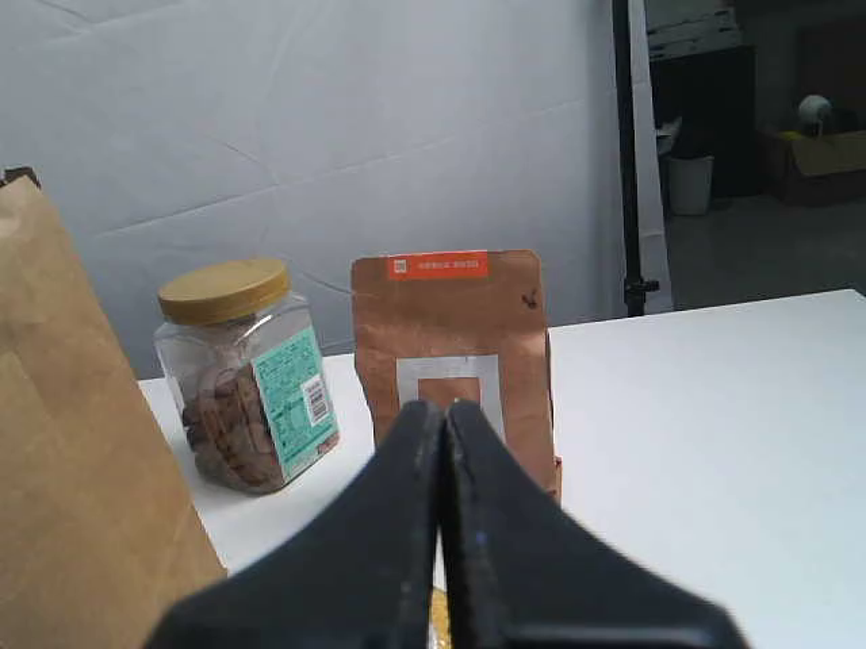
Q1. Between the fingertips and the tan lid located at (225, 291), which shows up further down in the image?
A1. The fingertips are further down in the image.

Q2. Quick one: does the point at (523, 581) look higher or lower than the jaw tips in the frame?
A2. The point at (523, 581) is lower in the frame.

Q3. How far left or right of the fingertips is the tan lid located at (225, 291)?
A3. Best guess: 14.8 cm left.

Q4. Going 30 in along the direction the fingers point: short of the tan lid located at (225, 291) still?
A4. No

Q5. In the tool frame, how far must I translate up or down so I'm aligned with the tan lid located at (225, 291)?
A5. Move the gripper 9.3 cm down.

